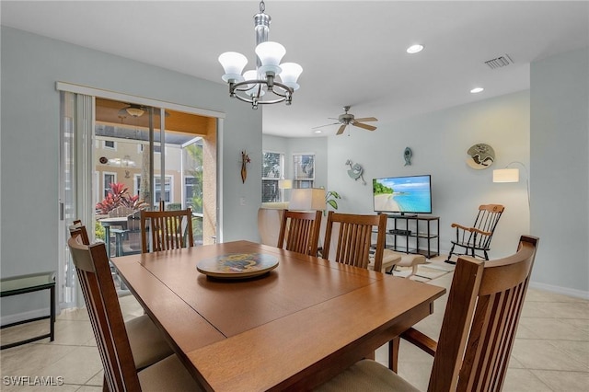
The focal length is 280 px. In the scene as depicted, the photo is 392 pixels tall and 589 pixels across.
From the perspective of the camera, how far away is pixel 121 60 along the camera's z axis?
3068mm

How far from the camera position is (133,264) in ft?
5.44

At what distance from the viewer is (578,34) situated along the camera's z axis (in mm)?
2691

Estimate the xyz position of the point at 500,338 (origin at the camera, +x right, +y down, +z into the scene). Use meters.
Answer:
(0.47, 0.33, 0.63)

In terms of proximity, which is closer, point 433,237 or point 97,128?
point 97,128

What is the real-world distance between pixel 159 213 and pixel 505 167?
16.5 feet

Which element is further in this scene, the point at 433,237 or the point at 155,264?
the point at 433,237

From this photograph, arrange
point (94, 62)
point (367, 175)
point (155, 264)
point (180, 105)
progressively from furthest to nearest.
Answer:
point (367, 175), point (180, 105), point (94, 62), point (155, 264)

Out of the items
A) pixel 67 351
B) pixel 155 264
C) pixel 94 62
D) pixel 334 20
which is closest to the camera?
pixel 155 264

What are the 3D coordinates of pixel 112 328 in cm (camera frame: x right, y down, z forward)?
(-48, 35, 73)

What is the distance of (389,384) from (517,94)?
5.02 m

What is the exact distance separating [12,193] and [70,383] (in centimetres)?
185

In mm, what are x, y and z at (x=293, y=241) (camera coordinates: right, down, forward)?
(-11, 361, 2186)

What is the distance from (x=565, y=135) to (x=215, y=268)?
12.9 ft

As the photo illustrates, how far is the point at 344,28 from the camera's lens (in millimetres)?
2555

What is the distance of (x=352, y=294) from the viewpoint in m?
1.17

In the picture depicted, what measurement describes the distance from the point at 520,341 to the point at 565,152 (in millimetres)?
2242

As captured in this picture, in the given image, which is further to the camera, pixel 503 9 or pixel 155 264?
pixel 503 9

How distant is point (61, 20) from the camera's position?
2.41 meters

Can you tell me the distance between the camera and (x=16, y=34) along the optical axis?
2523 millimetres

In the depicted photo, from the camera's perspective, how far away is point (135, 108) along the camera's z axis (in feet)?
10.7

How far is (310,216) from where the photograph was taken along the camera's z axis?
2.08 m

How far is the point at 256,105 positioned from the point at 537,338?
2.90 m
